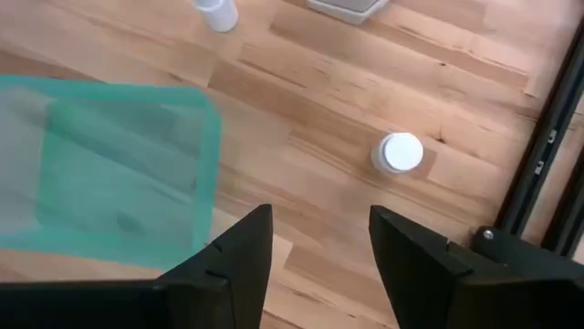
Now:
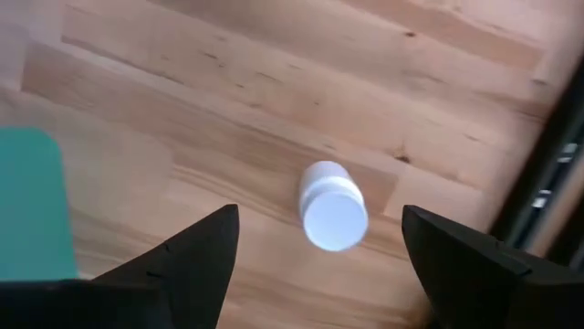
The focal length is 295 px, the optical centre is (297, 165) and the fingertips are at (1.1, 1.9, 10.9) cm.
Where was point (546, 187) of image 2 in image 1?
[540, 159]
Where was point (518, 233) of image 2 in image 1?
[525, 191]
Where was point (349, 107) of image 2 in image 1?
[405, 106]
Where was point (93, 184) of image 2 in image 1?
[236, 146]
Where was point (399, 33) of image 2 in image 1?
[435, 63]
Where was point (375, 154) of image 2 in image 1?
[422, 137]
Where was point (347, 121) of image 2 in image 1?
[403, 114]
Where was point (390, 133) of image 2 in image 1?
[431, 123]
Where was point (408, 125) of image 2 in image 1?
[443, 119]
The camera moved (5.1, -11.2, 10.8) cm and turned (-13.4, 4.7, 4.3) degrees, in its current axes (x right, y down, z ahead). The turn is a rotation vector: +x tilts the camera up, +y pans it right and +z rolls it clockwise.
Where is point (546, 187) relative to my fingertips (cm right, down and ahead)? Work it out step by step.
Same point in image 1: (540, 159)
Lens distortion: small
With the camera's turn undone = (540, 159) rotated by (13.4, -4.7, -4.3) degrees = (507, 74)
Shift in y = 74 - 187 = -113 px
Pixels from centre = 74 - 165 = -91 px
Depth = (focal length * move down - pixels from centre * move ahead) / shift = (295 * (-11.2) - (-91) * 10.8) / (-113) = (-3304 - (-982.8)) / (-113) = -2321.2 / (-113) = 20.5 cm
Right of the camera ≈ 17.5 cm
Down from the camera ≈ 1.6 cm
Offset = (right, down, depth) - fingertips = (17.5, 1.6, 20.5) - (1.1, 1.9, 10.9) = (16.4, -0.3, 9.6) cm
Between the fingers? no
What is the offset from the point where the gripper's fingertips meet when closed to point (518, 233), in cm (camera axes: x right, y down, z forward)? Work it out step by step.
Same point in image 1: (525, 191)
Lens distortion: small
With the camera's turn undone = (525, 191) rotated by (13.4, -4.7, -4.3) degrees = (490, 106)
Shift in y = 106 - 233 = -127 px
Pixels from centre = 106 - 165 = -59 px
Depth = (focal length * move down - pixels from centre * move ahead) / shift = (295 * (-11.2) - (-59) * 10.8) / (-127) = (-3304 - (-637.2)) / (-127) = -2666.8 / (-127) = 21.0 cm
Right of the camera ≈ 16.0 cm
Down from the camera ≈ 4.9 cm
Offset = (right, down, depth) - fingertips = (16.0, 4.9, 21.0) - (1.1, 1.9, 10.9) = (14.9, 3.0, 10.1) cm
Between the fingers? no
